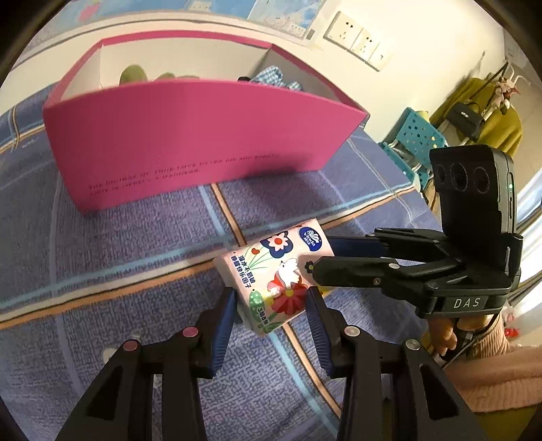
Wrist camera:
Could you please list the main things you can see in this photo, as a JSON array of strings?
["black gripper", "pink box", "white item with a floral print", "blue striped fabric", "hand", "wall switches or sockets", "yellow cloth", "teal basket"]
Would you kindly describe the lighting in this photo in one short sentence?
The scene is evenly lit and easy to see.
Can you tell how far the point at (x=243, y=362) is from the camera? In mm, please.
The camera is 124mm from the point at (x=243, y=362).
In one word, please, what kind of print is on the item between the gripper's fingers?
Floral
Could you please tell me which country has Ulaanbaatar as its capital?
Mongolia
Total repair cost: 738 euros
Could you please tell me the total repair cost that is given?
738 euros
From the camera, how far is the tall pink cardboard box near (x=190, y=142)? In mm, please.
Around 133mm.
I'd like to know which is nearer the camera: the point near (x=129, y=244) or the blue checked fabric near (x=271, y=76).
Should be the point near (x=129, y=244).
